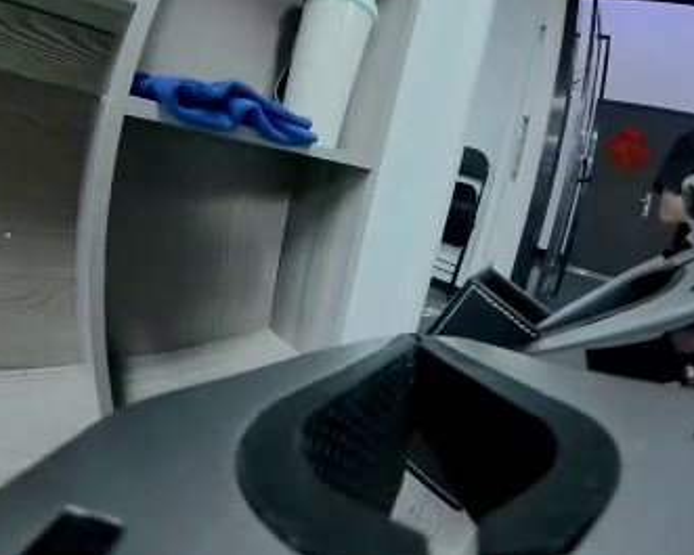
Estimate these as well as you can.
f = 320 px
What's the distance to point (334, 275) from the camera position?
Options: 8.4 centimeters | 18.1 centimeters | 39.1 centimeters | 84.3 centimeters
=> 39.1 centimeters
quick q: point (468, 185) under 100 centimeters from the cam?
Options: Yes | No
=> No
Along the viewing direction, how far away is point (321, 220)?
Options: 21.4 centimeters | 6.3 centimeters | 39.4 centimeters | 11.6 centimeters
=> 39.4 centimeters
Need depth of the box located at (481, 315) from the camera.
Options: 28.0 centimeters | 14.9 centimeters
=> 14.9 centimeters
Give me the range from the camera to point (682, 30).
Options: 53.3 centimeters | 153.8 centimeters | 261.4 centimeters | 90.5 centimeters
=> 153.8 centimeters
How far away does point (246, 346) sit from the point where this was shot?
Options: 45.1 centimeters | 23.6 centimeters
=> 45.1 centimeters
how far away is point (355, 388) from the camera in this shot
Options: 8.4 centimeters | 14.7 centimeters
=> 8.4 centimeters
